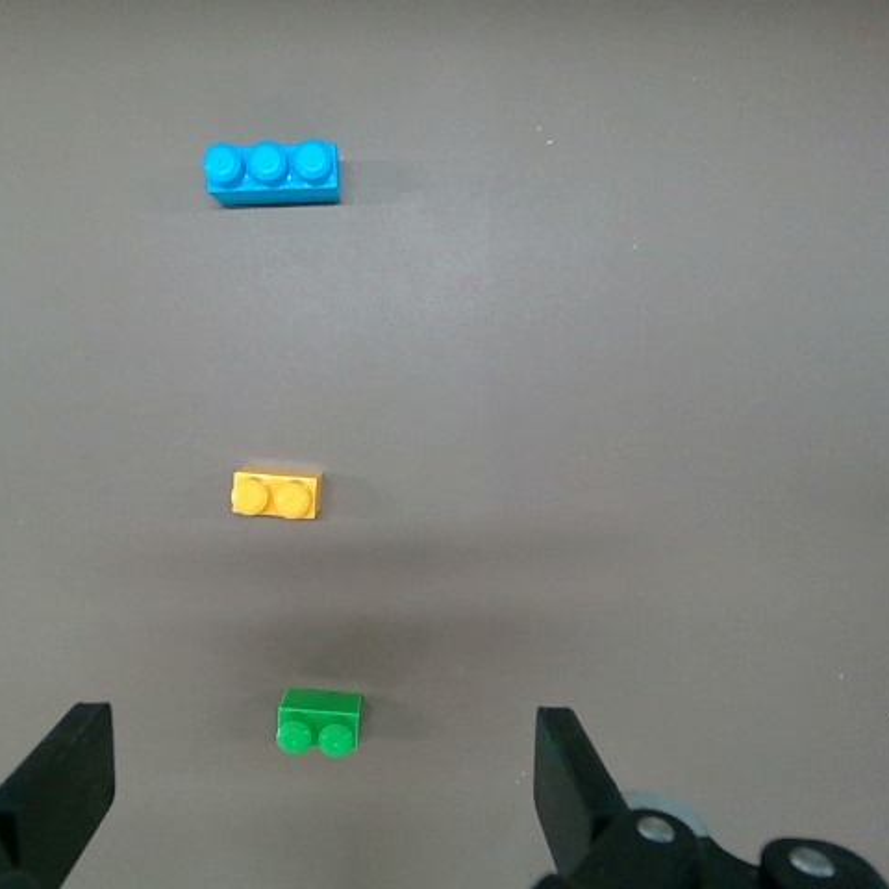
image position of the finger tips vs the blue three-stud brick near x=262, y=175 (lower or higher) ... lower
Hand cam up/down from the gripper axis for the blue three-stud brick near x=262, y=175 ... up
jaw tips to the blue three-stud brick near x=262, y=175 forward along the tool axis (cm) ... 37
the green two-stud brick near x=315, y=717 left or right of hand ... left
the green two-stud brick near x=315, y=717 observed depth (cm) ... 55
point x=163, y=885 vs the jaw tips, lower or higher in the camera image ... lower
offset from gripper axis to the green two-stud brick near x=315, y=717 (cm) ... 3 to the left, 18 down
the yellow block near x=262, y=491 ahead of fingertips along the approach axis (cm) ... 36
